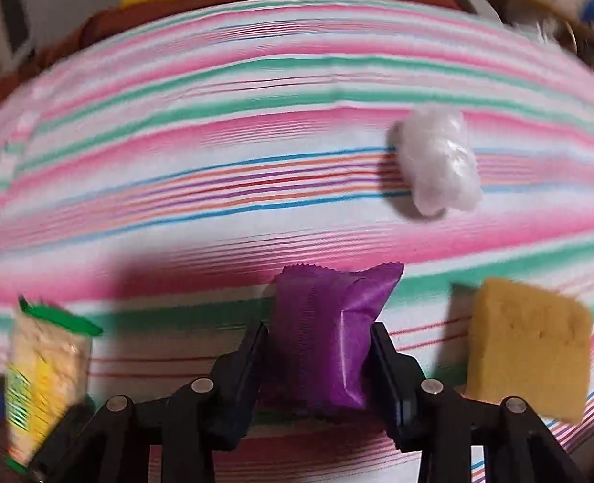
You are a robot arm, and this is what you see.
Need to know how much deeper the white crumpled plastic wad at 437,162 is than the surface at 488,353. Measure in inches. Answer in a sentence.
Depth difference is 1.2 in.

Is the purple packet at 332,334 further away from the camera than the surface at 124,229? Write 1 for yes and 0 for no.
0

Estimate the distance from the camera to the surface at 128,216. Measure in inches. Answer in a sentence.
I'd say 6.1 in.

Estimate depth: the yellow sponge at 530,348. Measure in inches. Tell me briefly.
Approximately 3.5 in.

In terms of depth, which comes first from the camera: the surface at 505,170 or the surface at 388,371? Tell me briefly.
The surface at 388,371, it seems.

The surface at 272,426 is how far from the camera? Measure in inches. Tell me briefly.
4.4 in or so.

